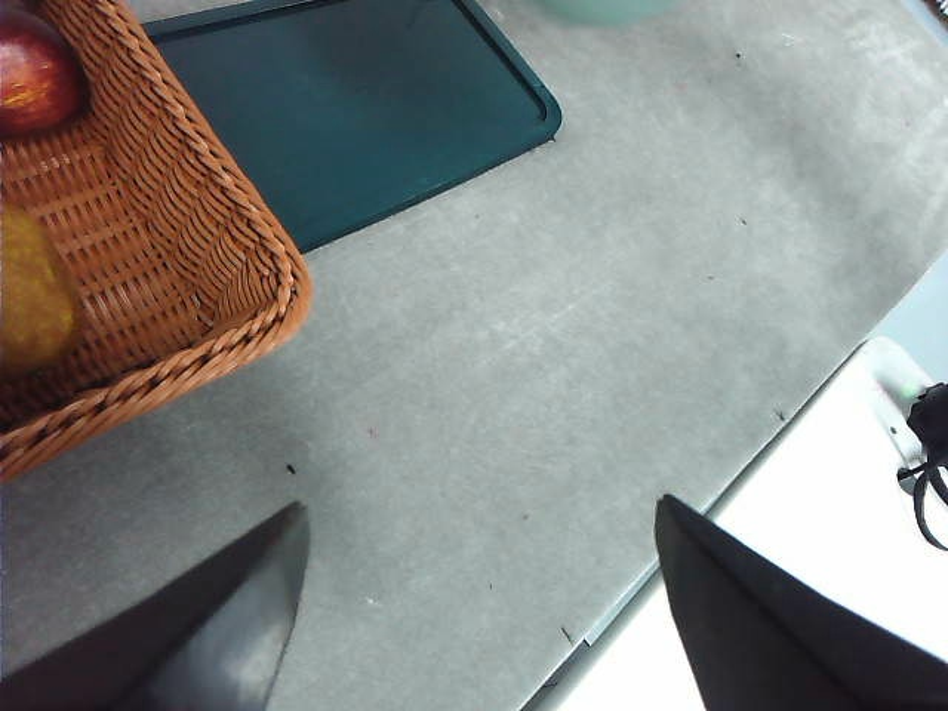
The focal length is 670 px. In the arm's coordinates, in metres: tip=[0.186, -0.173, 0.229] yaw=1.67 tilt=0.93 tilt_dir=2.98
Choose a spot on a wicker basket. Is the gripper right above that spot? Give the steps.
Wicker basket: pixel (193, 277)
Spot straight below the gripper: (333, 654)
Offset right in the image: about -0.088 m
Offset up in the image: about 0.159 m
Image right, in the arm's axes = (cos(yaw), sin(yaw)) = (cos(1.67), sin(1.67)) = (-0.099, 0.995)
Image up, in the arm's axes = (-sin(yaw), cos(yaw)) = (-0.995, -0.099)
Move = offset right * image right + offset up * image up = -0.088 * (-0.099, 0.995) + 0.159 * (-0.995, -0.099) = (-0.149, -0.103) m
Target = tip + move = (0.186, -0.173) + (-0.149, -0.103) = (0.037, -0.276) m
Distance to move = sqrt((-0.149)^2 + (-0.103)^2) = 0.181 m
Lined up (within 0.02 m)? 0.181 >= 0.02, so no
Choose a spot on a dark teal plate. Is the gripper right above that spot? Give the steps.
Dark teal plate: pixel (357, 110)
Spot straight below the gripper: (333, 654)
Offset right in the image: about -0.022 m (measured parallel to the ground, though from here the point appears right of the landing spot)
Offset up in the image: about 0.309 m
Image right, in the arm's axes = (cos(yaw), sin(yaw)) = (cos(1.67), sin(1.67)) = (-0.099, 0.995)
Image up, in the arm's axes = (-sin(yaw), cos(yaw)) = (-0.995, -0.099)
Move = offset right * image right + offset up * image up = -0.022 * (-0.099, 0.995) + 0.309 * (-0.995, -0.099) = (-0.305, -0.052) m
Target = tip + move = (0.186, -0.173) + (-0.305, -0.052) = (-0.119, -0.225) m
Distance to move = sqrt((-0.305)^2 + (-0.052)^2) = 0.309 m
Lined up (within 0.02 m)? 0.309 >= 0.02, so no
